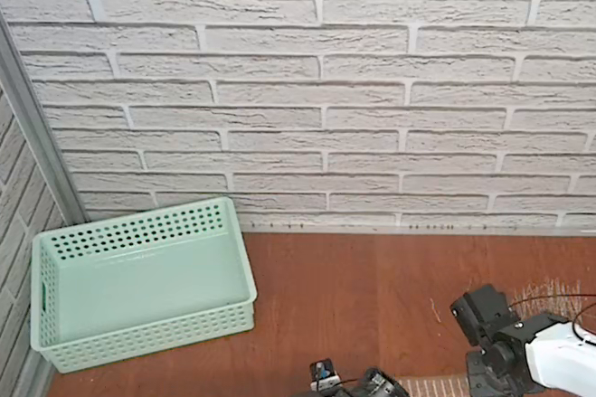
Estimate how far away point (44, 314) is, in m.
1.037
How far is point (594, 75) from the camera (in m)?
1.022
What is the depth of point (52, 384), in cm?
102.2
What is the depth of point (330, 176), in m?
1.177
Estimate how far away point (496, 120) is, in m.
1.090
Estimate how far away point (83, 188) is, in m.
1.200
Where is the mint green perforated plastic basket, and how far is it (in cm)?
(168, 278), 117.9 cm
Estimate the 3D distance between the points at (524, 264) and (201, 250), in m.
0.590
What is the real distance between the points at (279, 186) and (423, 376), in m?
0.440
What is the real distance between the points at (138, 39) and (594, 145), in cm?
75.8
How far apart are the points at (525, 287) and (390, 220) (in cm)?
28.6
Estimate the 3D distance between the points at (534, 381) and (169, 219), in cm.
72.7
